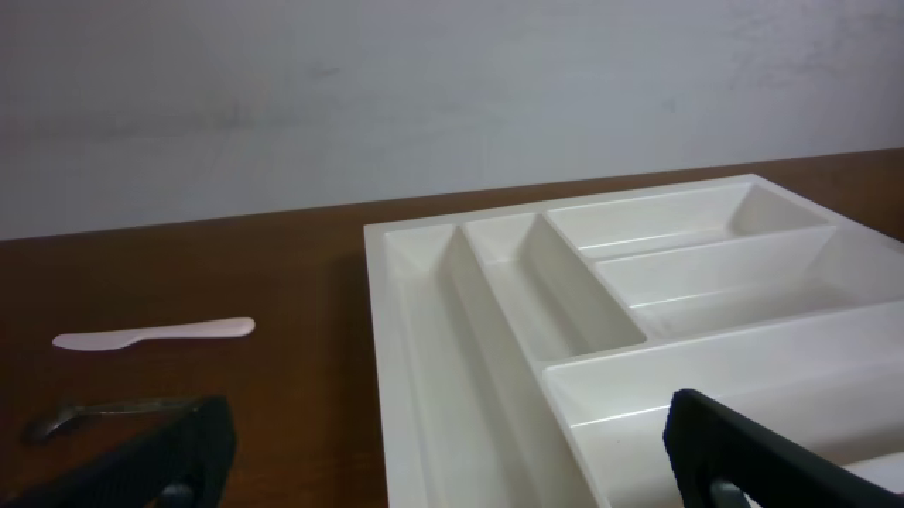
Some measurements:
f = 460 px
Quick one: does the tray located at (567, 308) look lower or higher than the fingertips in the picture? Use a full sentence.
In the picture, the tray located at (567, 308) appears higher than the fingertips.

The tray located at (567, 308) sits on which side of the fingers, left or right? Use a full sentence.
Relative to my fingers, the tray located at (567, 308) is on my right.

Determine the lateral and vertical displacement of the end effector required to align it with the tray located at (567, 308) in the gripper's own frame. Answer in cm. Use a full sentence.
To center the tray located at (567, 308) on the tool axis, the gripper moves 9.4 centimeters right and 13.6 centimeters down.

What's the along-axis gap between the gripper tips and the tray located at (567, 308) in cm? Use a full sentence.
For the fingertips to be even with the tray located at (567, 308), the arm must advance 25.4 centimeters.

